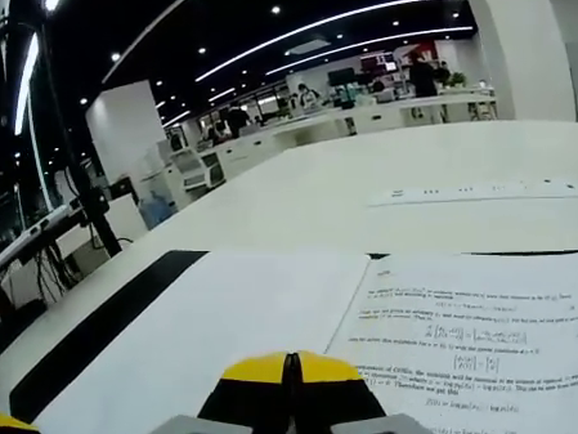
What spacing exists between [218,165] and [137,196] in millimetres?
1940

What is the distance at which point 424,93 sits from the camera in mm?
3483

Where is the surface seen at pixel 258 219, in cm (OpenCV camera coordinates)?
(-4.2, 0.3, 36.8)

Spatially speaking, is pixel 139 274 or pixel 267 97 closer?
pixel 139 274

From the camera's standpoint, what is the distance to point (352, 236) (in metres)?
0.246

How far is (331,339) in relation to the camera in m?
0.130

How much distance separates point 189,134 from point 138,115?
1.360 metres

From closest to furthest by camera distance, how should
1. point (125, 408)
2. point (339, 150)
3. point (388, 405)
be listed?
point (388, 405), point (125, 408), point (339, 150)

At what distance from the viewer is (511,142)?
0.384 metres

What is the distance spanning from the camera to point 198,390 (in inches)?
4.74

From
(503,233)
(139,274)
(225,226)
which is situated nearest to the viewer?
(503,233)

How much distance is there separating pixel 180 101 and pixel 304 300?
236.85 inches

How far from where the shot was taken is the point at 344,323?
5.41 inches

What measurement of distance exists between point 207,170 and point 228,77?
366.2cm

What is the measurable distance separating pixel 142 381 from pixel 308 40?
6437 millimetres

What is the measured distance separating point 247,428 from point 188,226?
43.7cm

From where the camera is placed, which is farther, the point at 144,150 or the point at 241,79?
the point at 241,79

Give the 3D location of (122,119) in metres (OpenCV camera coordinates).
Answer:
(-2.801, -1.724, 3.796)

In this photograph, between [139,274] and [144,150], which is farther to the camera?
[144,150]

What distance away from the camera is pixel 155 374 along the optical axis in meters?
0.141

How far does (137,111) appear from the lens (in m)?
3.991

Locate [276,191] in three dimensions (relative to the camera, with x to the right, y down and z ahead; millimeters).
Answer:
(-23, -46, 482)

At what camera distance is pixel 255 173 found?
0.734 meters
